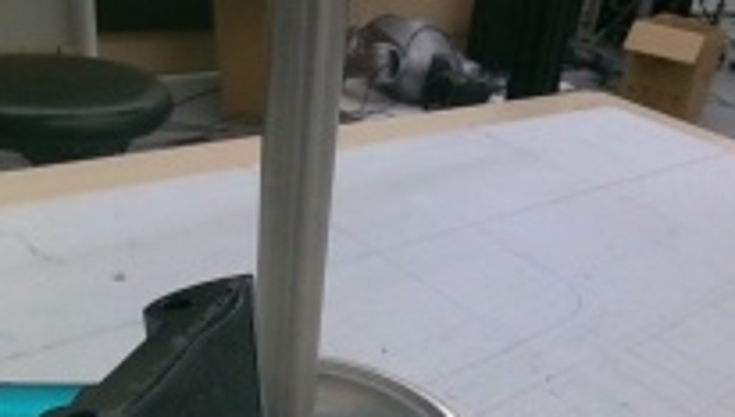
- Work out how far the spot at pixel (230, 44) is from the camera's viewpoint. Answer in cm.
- Maybe 235.1cm.
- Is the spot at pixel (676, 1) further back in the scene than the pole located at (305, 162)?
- yes
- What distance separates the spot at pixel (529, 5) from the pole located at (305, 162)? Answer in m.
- The distance is about 1.459m.
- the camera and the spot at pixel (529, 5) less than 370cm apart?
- yes
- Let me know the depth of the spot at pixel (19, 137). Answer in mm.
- Estimated at 1160mm.
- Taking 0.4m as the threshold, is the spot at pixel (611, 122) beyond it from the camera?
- yes
